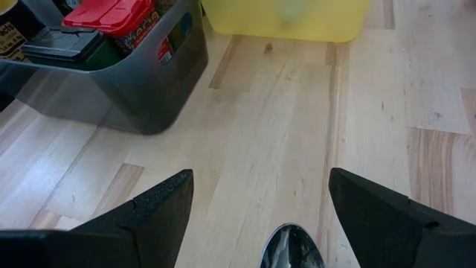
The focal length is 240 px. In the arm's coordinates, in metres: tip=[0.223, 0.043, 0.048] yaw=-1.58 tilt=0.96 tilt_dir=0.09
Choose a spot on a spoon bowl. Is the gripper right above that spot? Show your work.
Spoon bowl: pixel (292, 249)
Where the gripper would land: (269, 218)
Gap right in the picture ≈ 0.012 m
Gap up in the picture ≈ -0.023 m
Picture right, in the arm's axes = (cos(yaw), sin(yaw)) = (cos(-1.58), sin(-1.58)) = (-0.009, -1.000)
Picture up, in the arm's axes = (-sin(yaw), cos(yaw)) = (1.000, -0.009)
Move = gap right · picture right + gap up · picture up = 0.012 · (-0.009, -1.000) + (-0.023) · (1.000, -0.009) = (-0.023, -0.012) m
New position = tip + move = (0.223, 0.043) + (-0.023, -0.012) = (0.200, 0.031) m
Length of the move = √((-0.023)² + (-0.012)²) = 0.026 m
Lined up (within 0.02 m)? 0.026 ≥ 0.02, so no
